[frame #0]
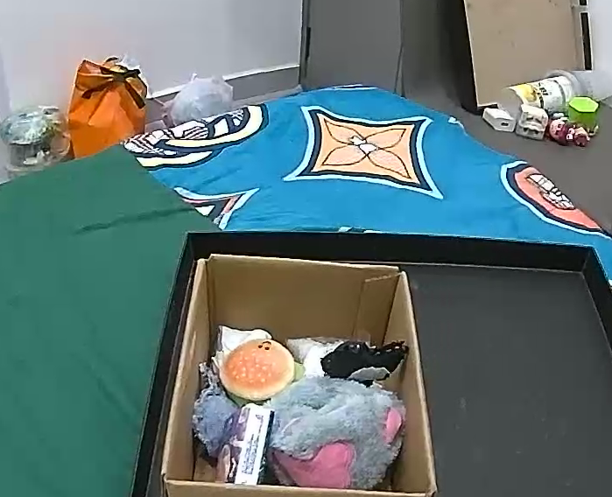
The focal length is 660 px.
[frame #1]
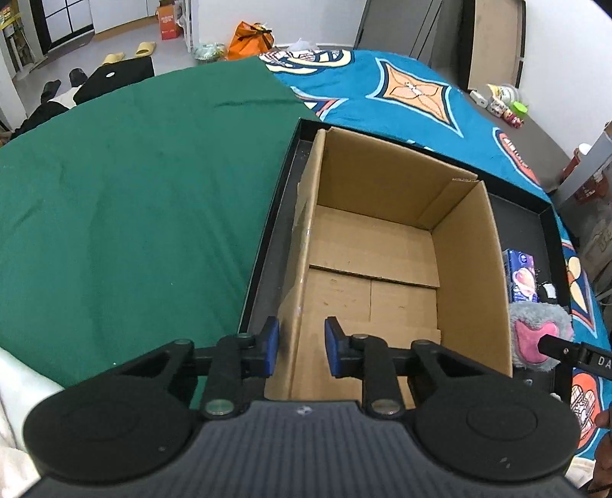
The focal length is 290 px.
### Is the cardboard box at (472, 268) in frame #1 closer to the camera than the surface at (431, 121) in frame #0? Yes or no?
yes

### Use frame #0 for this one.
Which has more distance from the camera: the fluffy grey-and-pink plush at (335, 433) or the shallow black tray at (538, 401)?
shallow black tray

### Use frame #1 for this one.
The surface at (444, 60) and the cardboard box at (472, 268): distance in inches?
25

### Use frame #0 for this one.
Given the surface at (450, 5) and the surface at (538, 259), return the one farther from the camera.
surface at (450, 5)

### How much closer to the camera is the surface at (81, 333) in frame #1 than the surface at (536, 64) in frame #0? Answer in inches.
33

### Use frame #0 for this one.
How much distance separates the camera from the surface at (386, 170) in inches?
29

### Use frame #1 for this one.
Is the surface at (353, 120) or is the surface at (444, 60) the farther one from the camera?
surface at (444, 60)

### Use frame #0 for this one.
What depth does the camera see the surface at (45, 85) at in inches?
60

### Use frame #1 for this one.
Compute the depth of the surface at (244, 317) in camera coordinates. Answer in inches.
8

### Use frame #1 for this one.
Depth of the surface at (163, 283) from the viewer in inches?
9

